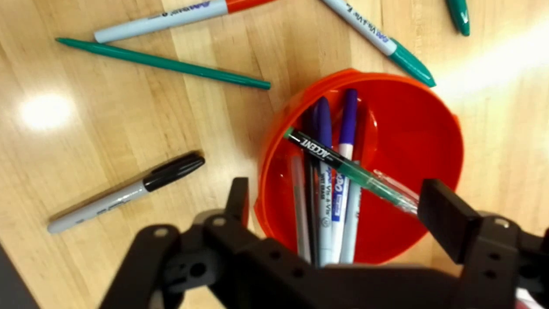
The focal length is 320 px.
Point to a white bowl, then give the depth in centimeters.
not visible
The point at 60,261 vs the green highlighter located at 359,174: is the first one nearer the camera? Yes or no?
no
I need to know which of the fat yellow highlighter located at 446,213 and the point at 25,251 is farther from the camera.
not in this picture
